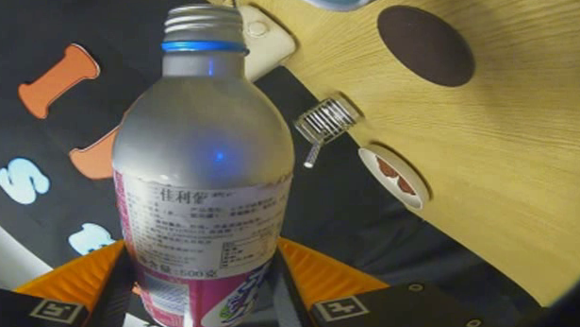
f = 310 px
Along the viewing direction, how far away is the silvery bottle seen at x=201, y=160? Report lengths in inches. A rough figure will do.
3 inches
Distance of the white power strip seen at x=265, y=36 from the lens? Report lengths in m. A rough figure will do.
0.45 meters
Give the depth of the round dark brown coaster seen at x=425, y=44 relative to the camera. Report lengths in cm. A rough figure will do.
23 centimeters
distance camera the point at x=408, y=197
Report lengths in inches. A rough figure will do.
23 inches
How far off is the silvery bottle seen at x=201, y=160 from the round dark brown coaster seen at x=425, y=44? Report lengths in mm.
237 millimeters
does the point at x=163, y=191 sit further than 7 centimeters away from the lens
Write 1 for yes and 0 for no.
1
